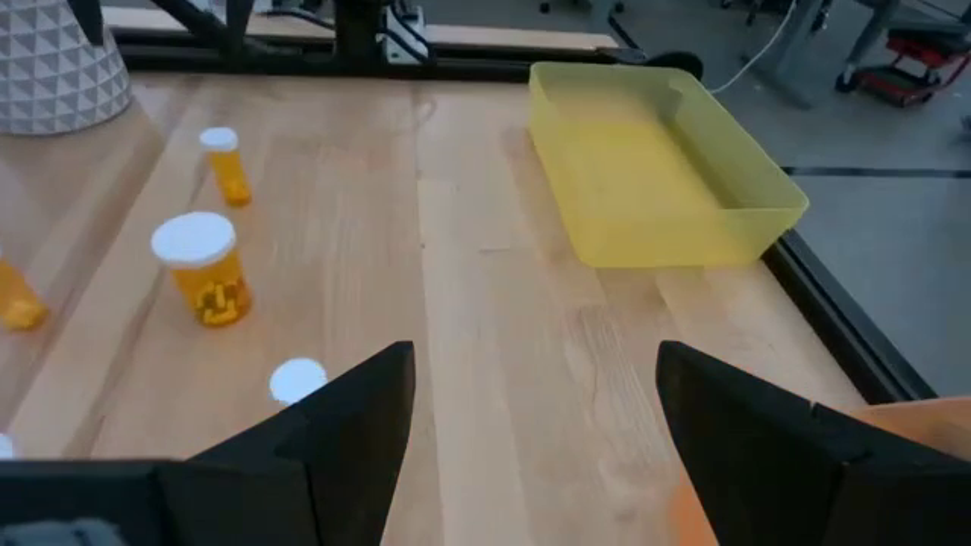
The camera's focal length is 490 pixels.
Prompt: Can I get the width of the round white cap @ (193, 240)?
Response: 5 cm.

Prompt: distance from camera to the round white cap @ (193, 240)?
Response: 29 cm.

